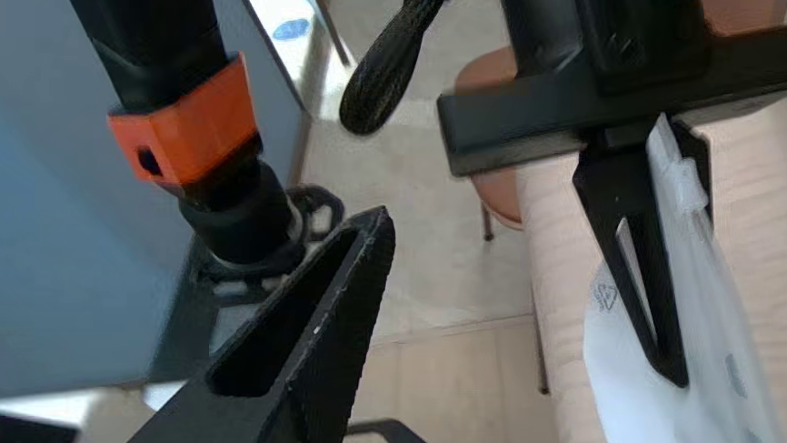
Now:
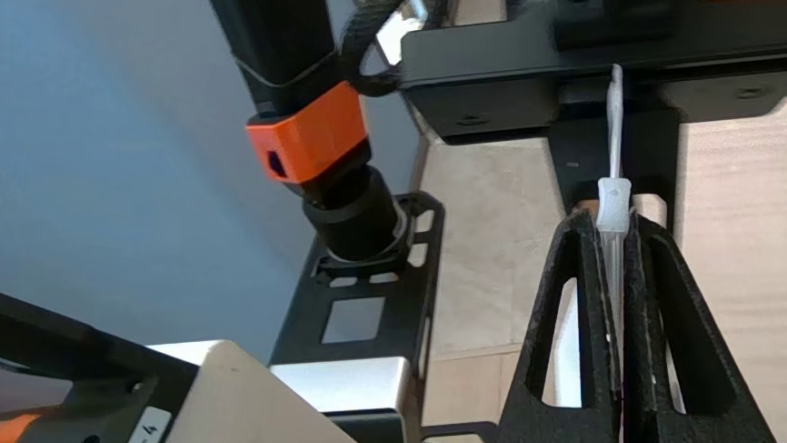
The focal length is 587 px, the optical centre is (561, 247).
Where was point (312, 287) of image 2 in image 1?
[193, 295]
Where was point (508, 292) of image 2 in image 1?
[404, 279]
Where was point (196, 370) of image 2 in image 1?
[73, 436]
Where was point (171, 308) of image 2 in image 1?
[2, 311]
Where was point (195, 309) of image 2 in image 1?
[36, 311]
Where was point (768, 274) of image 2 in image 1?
hidden
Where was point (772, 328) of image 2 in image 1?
hidden
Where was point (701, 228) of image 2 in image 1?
hidden
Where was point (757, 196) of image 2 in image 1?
hidden
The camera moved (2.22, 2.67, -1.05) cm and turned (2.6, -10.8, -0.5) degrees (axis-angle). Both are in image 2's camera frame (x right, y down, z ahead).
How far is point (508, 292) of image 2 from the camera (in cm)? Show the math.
Same point in image 1: (404, 279)
Lens distortion: small
With the camera's turn undone = (404, 279) rotated by (-2.6, 10.8, 0.5) degrees = (517, 304)
Parallax in y = 304 - 292 = 12 px
Pixels from centre = 304 - 247 = 57 px
Depth = (focal length * move down - pixels from centre * move ahead) / parallax = (587 * 2.67 - 57 * (-1.05)) / 12 = (1567.29 - (-59.85)) / 12 = 1627.14 / 12 = 135.6 cm
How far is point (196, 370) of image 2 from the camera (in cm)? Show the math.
Same point in image 1: (73, 436)
Lens distortion: too large to triangulate
Depth by eye ~ 28.0 cm
